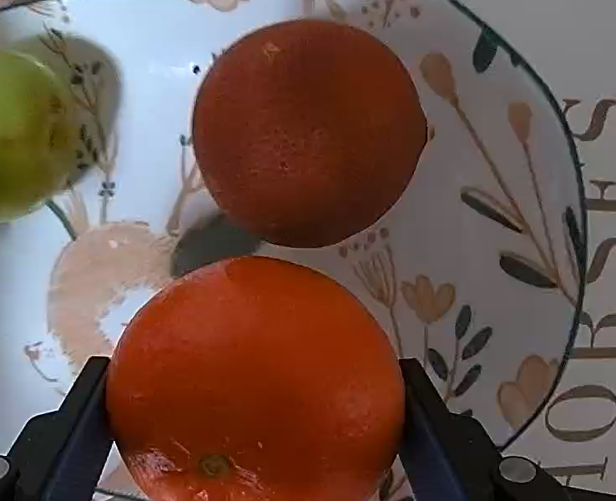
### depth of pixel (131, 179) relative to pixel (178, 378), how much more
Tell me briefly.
It's 7.4 cm deeper.

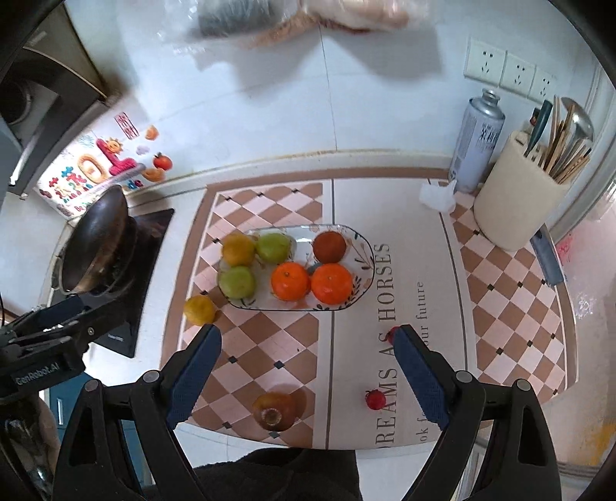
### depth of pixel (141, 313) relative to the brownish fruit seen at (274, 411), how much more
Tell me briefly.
It's 16.7 cm deeper.

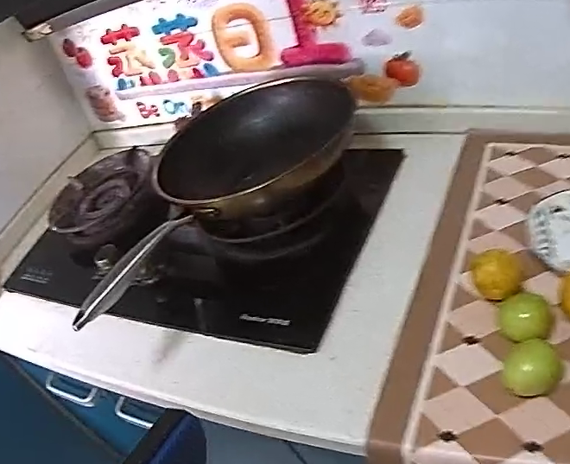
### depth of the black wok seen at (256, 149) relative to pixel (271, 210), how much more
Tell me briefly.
It's 17.4 cm deeper.

